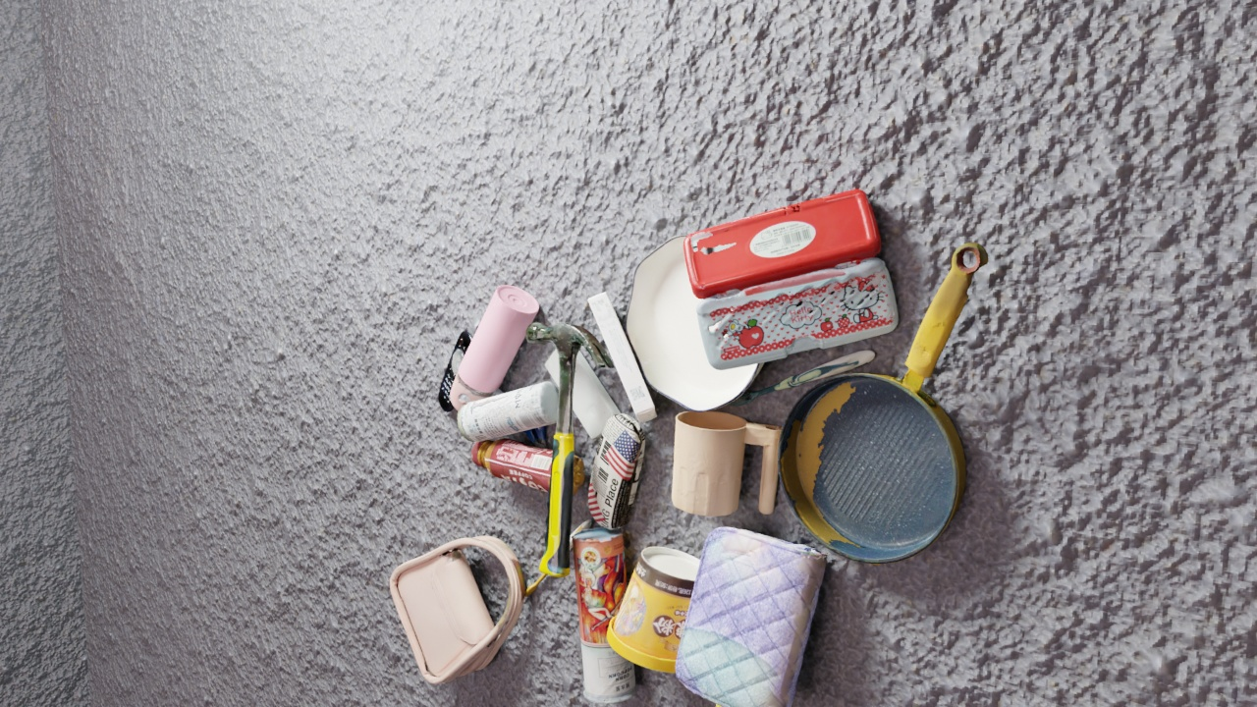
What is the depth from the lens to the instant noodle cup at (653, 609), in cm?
109.1
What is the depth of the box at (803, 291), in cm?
93.4
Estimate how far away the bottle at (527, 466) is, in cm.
124.9
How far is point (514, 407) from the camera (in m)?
1.217
